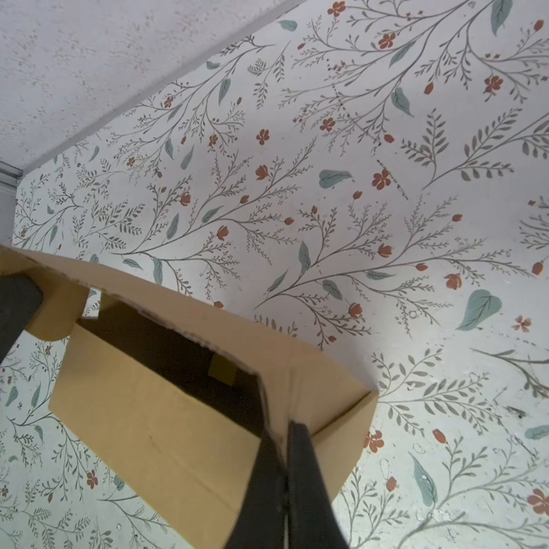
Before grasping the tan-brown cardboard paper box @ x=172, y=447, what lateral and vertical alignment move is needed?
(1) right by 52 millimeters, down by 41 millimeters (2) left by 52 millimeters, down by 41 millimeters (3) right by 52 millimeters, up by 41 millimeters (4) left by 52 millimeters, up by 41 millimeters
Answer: (2)
